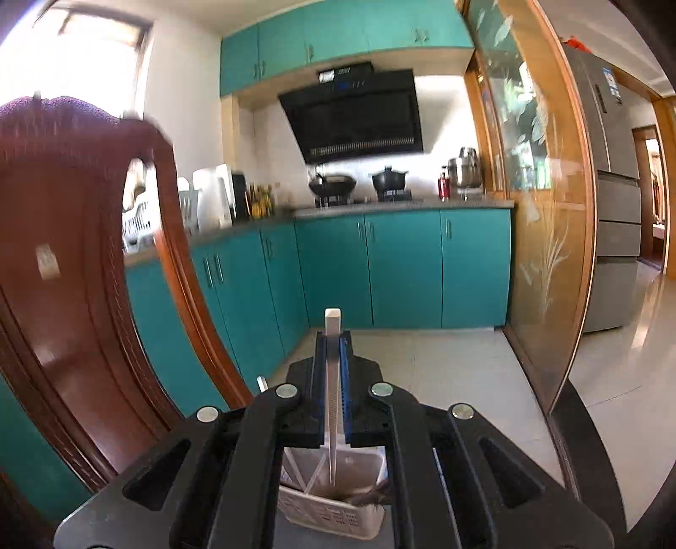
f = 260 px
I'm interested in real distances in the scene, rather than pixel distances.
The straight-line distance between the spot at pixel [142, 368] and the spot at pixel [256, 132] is 2.24 m.
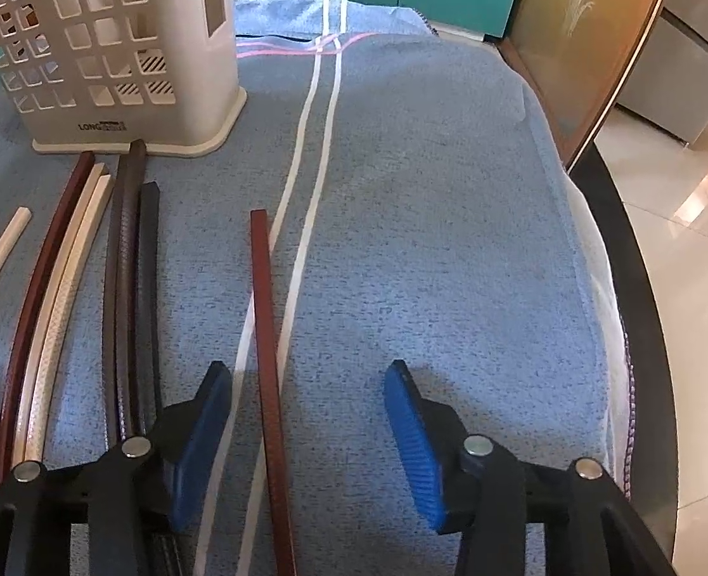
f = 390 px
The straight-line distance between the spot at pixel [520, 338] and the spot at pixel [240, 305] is 0.10 m.
